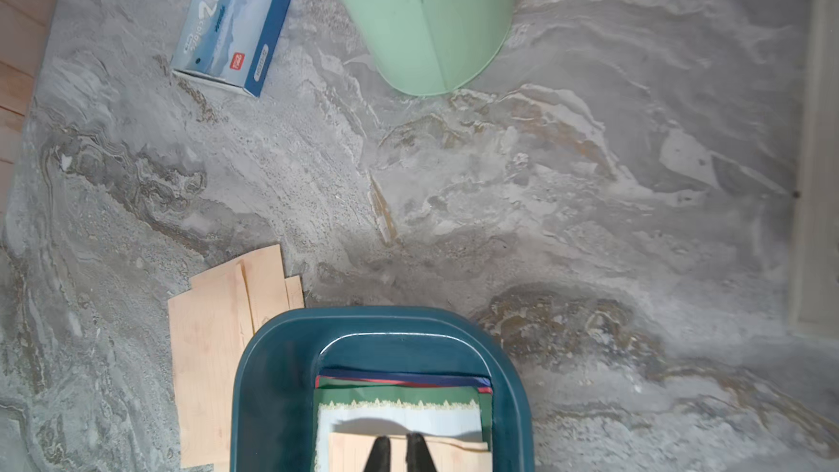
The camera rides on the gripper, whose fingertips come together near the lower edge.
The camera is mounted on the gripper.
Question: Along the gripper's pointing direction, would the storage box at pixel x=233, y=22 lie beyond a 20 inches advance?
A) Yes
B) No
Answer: B

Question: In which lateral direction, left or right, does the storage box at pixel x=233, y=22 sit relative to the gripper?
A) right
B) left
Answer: B

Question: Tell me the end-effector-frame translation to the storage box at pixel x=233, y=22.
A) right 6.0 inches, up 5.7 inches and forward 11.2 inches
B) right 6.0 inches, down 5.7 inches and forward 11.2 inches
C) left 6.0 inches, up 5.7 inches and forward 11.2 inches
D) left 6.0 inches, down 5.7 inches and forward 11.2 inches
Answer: C

